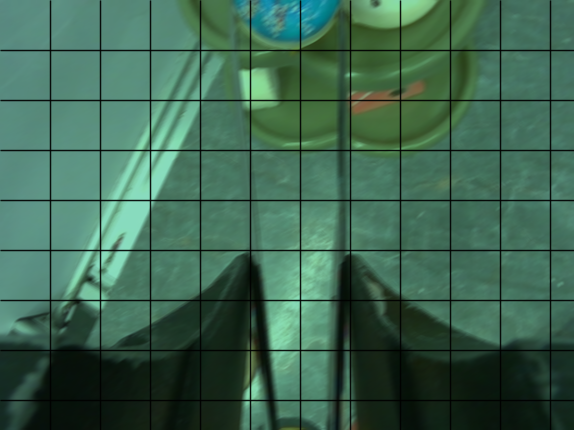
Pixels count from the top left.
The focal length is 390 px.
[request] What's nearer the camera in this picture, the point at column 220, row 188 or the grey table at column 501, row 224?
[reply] Should be the grey table at column 501, row 224.
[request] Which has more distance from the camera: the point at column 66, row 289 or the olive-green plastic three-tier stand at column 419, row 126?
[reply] The point at column 66, row 289, by depth.
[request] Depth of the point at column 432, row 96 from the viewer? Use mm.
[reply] The point at column 432, row 96 sits about 365 millimetres away.
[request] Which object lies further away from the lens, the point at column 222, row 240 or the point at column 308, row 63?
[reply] The point at column 222, row 240 is more distant.
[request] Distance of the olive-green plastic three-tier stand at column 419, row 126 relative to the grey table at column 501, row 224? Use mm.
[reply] Roughly 119 millimetres.
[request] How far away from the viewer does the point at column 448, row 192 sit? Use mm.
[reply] It's 362 millimetres away.
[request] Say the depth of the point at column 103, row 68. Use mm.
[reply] The camera is 394 millimetres from the point at column 103, row 68.
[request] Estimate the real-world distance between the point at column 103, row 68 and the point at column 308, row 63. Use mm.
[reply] I'd say 247 millimetres.
